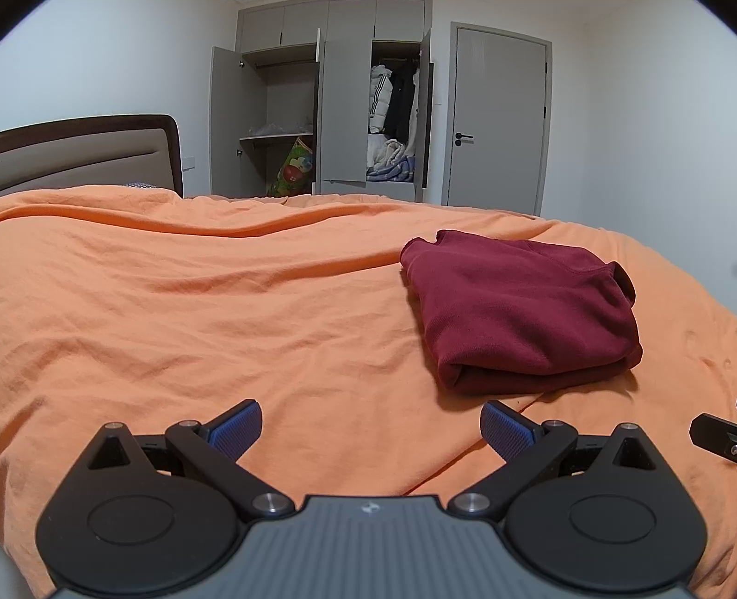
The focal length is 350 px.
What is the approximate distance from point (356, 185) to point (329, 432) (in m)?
2.925

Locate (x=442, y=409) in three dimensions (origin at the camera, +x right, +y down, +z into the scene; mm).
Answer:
(50, 73, 219)

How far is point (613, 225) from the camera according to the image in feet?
7.016

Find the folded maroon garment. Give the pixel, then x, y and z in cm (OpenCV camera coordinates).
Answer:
(521,314), at (11.8, 1.0, 24.8)

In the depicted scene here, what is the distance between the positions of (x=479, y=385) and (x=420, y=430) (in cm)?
6.0

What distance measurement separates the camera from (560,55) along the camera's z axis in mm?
2200

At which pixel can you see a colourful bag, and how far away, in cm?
(294, 166), 294.7 cm

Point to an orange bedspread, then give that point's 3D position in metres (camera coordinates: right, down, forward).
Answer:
(207, 314), at (-0.158, 0.013, 0.314)

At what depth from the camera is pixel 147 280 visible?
33.3cm

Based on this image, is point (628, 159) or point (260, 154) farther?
point (260, 154)

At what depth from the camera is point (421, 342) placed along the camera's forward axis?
296 mm

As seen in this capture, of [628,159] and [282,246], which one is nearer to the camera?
[282,246]

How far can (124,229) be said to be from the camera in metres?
0.417

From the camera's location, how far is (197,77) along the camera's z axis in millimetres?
2095

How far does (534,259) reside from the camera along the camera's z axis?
31.8 centimetres

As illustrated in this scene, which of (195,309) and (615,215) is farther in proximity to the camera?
(615,215)

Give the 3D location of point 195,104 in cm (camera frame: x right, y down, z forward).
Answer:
(-137.0, -156.6, 217.1)

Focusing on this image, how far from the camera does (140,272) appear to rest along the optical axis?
13.45 inches

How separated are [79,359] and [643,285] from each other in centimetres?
78.7

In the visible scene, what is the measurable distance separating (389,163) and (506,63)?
1459 mm

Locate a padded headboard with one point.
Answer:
(86, 154)
